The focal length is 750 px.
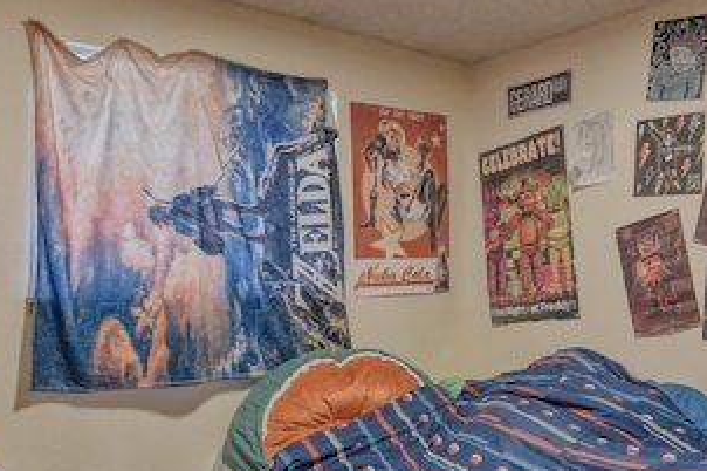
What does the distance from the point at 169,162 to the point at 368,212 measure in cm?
97

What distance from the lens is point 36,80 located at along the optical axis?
289 cm

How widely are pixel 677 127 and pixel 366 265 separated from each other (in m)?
1.54

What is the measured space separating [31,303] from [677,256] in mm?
2492

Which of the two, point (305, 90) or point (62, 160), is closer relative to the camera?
point (62, 160)

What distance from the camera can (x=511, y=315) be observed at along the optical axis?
3734 millimetres

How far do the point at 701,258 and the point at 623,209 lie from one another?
441 mm

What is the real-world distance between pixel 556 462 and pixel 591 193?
1393 mm

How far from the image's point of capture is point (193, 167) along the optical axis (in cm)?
315

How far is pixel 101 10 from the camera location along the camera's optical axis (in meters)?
3.04

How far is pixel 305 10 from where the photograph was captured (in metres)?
3.35

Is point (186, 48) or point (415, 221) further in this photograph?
point (415, 221)

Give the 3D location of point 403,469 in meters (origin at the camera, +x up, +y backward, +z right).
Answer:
(-0.84, -2.61, 0.18)

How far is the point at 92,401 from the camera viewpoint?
292 centimetres

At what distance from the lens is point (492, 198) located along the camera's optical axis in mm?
3866

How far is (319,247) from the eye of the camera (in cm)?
342

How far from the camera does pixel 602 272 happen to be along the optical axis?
330 cm

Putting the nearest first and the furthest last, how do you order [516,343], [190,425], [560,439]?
[560,439] → [190,425] → [516,343]

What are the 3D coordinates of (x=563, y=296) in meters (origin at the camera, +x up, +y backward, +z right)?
(-0.29, -3.49, 1.01)

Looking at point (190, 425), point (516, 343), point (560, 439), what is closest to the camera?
point (560, 439)

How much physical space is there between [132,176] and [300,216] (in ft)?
2.37

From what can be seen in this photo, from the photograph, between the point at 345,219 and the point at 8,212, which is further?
the point at 345,219

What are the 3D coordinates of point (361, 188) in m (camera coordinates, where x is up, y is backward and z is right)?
(0.22, -3.62, 0.05)
